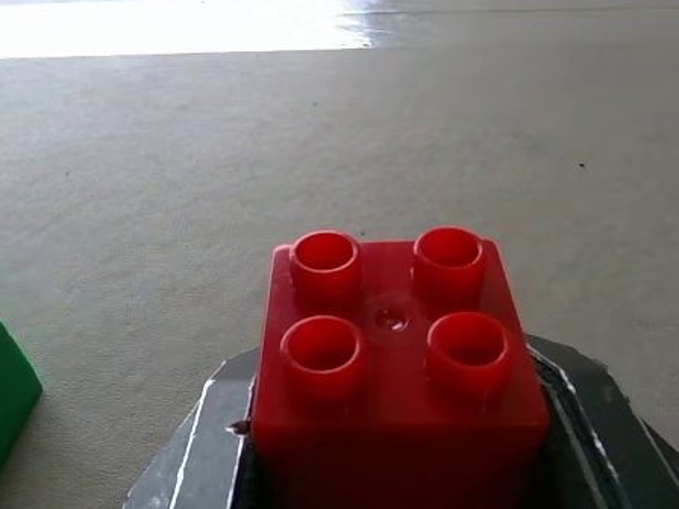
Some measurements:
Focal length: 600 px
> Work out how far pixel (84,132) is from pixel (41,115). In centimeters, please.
2.0 centimeters
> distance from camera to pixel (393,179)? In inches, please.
6.0 inches
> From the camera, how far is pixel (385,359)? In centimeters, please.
6.8 centimeters
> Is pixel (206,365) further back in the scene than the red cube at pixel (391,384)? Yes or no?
Yes
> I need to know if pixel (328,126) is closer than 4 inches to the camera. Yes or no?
No
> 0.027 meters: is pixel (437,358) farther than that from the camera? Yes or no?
Yes
